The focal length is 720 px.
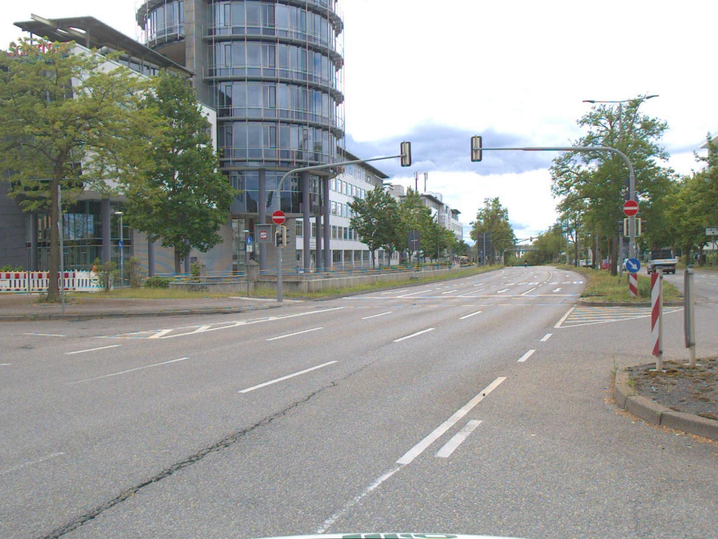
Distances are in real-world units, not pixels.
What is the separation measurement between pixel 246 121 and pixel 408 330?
51.1 metres

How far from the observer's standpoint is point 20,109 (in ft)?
95.6

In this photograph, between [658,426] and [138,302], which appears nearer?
[658,426]

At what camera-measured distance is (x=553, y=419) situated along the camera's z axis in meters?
7.31

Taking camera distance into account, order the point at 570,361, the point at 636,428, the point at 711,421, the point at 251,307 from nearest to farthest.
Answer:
the point at 711,421, the point at 636,428, the point at 570,361, the point at 251,307

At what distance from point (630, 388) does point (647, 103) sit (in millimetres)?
43450

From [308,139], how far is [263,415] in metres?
60.9

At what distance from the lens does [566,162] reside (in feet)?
161

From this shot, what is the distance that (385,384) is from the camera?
9.70m

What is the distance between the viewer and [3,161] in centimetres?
2966

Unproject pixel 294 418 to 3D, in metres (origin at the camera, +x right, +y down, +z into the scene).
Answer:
(-0.68, 1.50, 7.64)

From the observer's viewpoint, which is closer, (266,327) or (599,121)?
(266,327)

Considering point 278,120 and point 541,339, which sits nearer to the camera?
point 541,339

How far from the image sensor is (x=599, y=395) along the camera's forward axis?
8.53 metres

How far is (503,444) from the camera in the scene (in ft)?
21.2

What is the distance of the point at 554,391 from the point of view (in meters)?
8.86

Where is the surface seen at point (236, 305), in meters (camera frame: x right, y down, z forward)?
(-5.05, 1.42, 29.99)

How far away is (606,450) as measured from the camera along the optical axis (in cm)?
614

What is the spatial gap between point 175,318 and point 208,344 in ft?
31.2

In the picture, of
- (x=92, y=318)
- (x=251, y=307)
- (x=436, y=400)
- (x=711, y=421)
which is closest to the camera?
(x=711, y=421)

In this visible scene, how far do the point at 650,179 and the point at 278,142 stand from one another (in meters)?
39.0

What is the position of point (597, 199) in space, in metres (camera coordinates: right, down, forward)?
(11.46, -3.19, 34.68)

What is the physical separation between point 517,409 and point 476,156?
22.5 m
